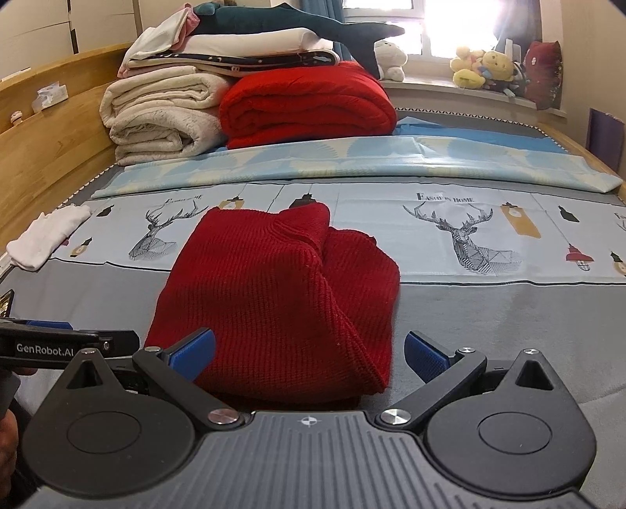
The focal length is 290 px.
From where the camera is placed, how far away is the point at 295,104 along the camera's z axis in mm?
790

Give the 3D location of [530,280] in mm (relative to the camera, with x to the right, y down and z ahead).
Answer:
(325, 27, 345)

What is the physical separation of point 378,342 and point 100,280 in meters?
0.512

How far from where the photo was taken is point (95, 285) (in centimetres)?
45.0

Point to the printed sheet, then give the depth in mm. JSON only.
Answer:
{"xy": [391, 219], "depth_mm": 506}

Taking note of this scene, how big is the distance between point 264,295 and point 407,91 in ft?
4.120

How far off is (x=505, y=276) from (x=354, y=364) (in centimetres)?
29.8

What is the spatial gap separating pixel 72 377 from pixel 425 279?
1.290 ft

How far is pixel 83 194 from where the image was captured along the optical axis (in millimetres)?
869

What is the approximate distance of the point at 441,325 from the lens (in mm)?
318

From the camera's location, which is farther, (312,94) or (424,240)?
(312,94)

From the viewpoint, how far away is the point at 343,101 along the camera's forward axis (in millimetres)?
760

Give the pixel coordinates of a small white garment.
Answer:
[47,239]

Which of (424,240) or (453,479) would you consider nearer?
(453,479)

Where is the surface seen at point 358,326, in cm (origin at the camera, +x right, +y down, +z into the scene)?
(4.6, 6.2, 27.6)

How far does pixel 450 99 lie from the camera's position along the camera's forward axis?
3.529 ft

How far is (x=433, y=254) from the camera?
418mm

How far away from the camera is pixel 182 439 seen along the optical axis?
1.84 inches

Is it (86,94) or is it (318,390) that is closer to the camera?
(318,390)
